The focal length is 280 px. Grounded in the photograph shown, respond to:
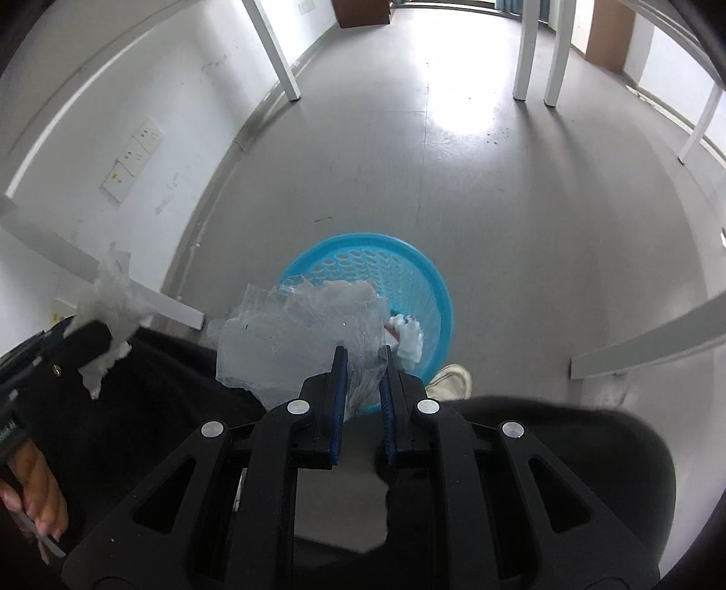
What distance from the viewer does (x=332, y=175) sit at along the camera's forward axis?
2.735 ft

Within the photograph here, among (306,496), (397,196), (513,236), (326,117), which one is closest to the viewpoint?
(306,496)

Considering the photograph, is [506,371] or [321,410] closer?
[321,410]

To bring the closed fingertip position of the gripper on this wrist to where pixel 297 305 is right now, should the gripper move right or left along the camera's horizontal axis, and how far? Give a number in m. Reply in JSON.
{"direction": "left", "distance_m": 0.033}

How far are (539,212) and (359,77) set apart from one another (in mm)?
1050

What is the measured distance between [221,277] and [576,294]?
99.6cm

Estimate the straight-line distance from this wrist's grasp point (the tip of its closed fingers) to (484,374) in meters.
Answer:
0.516

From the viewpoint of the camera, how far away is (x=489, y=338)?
0.570 m

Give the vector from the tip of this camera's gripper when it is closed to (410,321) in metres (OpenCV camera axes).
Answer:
(0.092, 0.027, 0.391)

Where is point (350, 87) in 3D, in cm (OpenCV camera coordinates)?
(-5.1, -92.4, 104.6)

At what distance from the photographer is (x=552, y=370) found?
20.01 inches

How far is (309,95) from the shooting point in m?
1.078

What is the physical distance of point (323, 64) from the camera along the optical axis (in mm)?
1219

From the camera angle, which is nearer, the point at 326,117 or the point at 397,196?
the point at 397,196

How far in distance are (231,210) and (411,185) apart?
60.6 centimetres

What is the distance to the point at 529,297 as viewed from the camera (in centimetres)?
58.2

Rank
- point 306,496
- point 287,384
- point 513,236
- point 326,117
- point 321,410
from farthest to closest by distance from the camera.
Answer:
point 326,117, point 513,236, point 306,496, point 287,384, point 321,410

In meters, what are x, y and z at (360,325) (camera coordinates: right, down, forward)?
(0.000, 0.016, 0.119)

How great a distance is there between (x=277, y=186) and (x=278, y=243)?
23.7 centimetres

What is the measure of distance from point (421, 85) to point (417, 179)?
0.611 meters

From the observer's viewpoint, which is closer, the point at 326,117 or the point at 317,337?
the point at 317,337

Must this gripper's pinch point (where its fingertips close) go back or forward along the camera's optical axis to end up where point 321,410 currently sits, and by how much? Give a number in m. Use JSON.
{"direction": "back", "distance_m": 0.050}

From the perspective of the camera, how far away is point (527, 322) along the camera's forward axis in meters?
0.563

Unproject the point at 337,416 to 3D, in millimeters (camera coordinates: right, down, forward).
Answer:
(-7, 39, 77)

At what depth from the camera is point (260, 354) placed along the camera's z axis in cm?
13.1

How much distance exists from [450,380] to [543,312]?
0.950ft

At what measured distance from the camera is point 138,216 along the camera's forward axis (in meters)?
0.591
